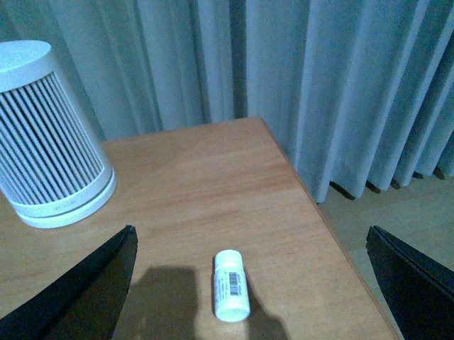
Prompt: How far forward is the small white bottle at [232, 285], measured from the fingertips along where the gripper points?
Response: Looks like 81 mm.

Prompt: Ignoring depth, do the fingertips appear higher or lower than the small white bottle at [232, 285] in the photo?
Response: In the photo, the fingertips appear higher than the small white bottle at [232, 285].

